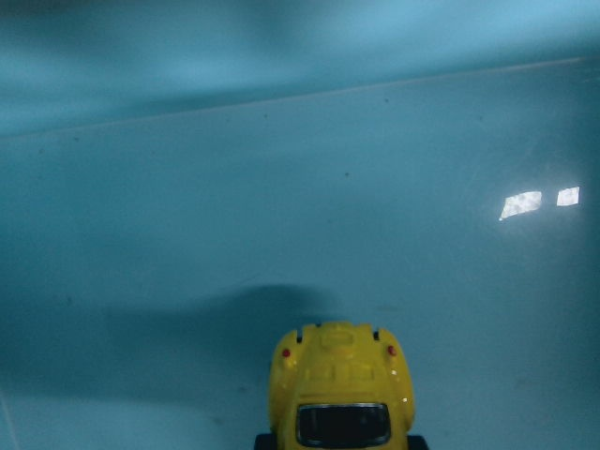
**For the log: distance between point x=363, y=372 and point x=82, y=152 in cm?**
About 13.3 centimeters.

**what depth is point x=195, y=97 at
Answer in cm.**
About 16.5 centimeters.

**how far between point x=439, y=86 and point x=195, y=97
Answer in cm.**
About 9.2 centimeters.

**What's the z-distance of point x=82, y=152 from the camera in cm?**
About 16.9 centimeters.

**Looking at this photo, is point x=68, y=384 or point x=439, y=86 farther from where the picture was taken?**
Point x=68, y=384.

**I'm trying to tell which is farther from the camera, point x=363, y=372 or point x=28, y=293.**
Point x=28, y=293.

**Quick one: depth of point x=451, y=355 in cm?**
About 17.9 centimeters.

